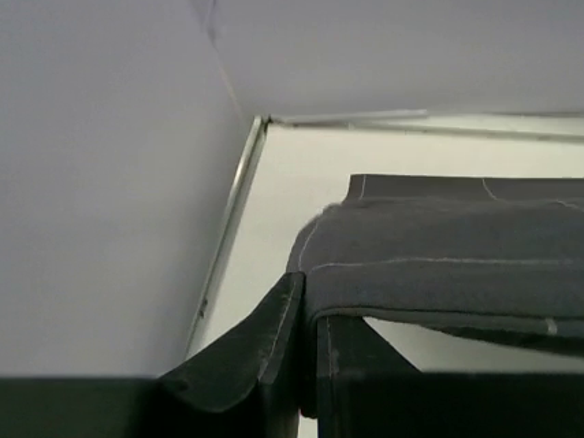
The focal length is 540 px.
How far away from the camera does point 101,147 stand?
1.413 ft

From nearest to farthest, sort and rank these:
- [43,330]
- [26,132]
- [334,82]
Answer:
[26,132], [43,330], [334,82]

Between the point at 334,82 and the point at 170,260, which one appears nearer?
the point at 170,260

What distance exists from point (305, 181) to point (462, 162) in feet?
0.532

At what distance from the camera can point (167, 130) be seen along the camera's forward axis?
51.0cm

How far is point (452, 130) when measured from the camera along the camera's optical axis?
54.6cm

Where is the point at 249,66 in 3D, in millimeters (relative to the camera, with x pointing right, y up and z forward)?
(-47, 172, 612)

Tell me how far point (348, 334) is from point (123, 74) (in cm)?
40.2

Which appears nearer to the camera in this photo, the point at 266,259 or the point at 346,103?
the point at 266,259

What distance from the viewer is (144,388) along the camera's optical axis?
0.041 m

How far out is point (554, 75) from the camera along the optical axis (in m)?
0.501

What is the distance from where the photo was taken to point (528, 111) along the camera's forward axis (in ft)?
1.768

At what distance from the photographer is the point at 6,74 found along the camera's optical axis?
34.6 cm

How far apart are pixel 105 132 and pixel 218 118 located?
6.99 inches

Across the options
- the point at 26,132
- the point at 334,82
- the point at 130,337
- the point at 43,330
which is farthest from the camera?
the point at 334,82

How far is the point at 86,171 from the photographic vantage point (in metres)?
0.419

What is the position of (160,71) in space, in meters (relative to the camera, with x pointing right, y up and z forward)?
(-0.117, 0.132, 0.490)

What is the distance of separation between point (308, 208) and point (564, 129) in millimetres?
268

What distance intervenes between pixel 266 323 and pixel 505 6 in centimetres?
44.1

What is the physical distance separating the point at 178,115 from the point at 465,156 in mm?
285

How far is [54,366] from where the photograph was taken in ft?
1.337

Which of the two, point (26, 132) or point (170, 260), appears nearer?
point (26, 132)

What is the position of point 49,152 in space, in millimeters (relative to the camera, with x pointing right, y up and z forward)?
(-167, 46, 384)
